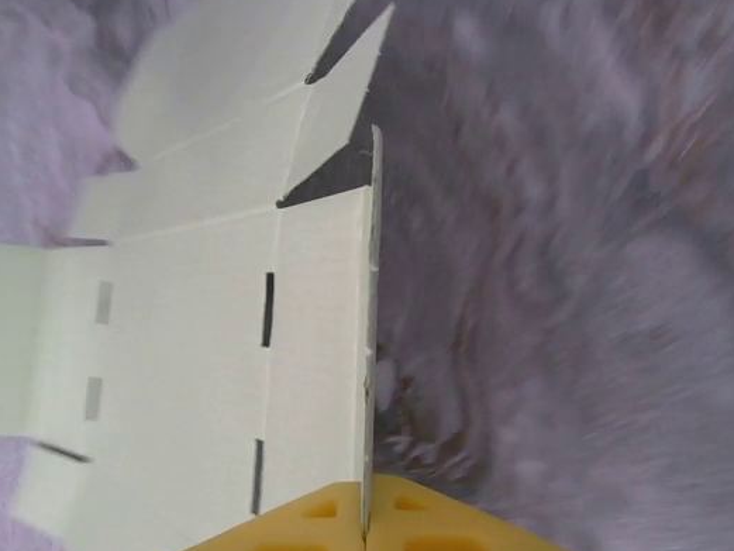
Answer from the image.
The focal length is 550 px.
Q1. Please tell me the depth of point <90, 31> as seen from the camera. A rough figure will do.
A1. It's roughly 386 millimeters from the lens.

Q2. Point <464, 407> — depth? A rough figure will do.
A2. The camera is 216 millimeters from point <464, 407>.

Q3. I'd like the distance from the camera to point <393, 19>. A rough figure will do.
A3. I'd estimate 303 millimeters.

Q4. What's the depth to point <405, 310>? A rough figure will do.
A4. I'd estimate 239 millimeters.

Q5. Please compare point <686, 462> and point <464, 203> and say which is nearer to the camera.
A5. That's point <686, 462>.

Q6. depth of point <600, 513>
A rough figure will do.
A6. 189 millimeters from the camera.

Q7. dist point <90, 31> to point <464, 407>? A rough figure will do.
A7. I'd say 363 millimeters.

